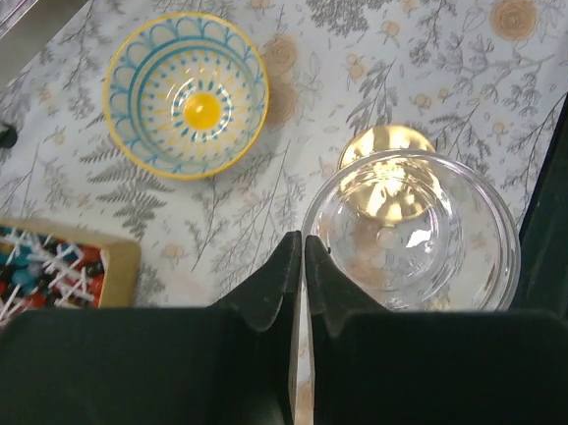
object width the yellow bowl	0.120 m
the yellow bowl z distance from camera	0.322 m
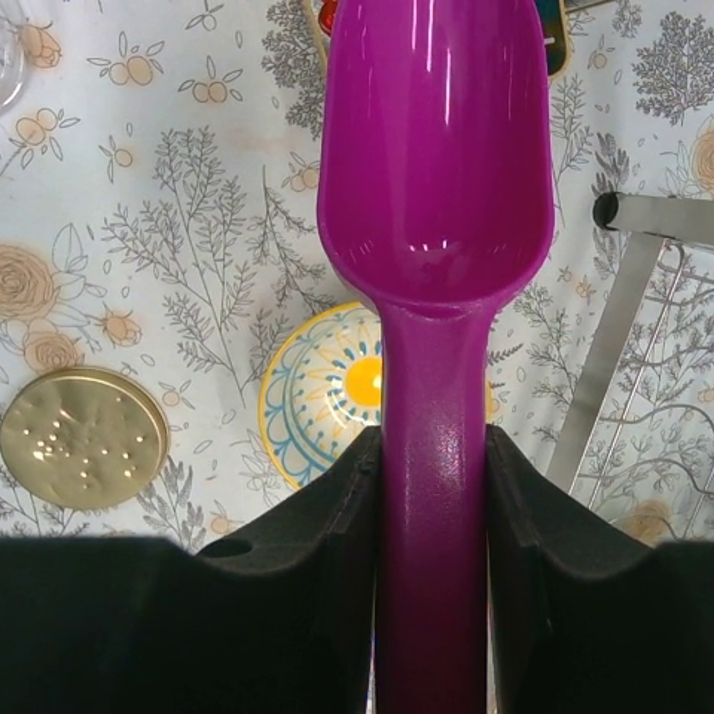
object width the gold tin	0.082 m
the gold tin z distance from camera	0.323 m
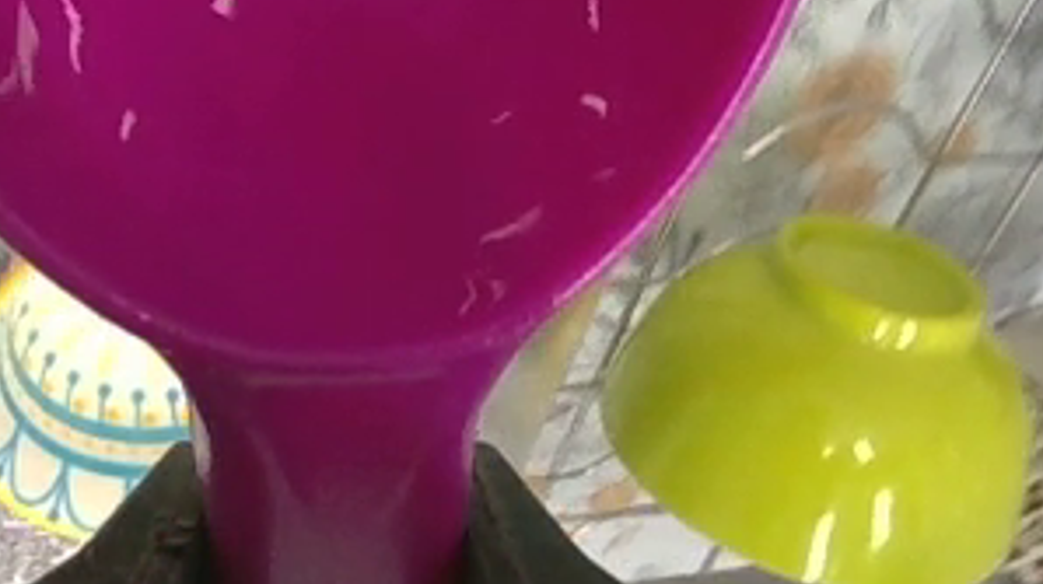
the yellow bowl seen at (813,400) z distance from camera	0.319 m
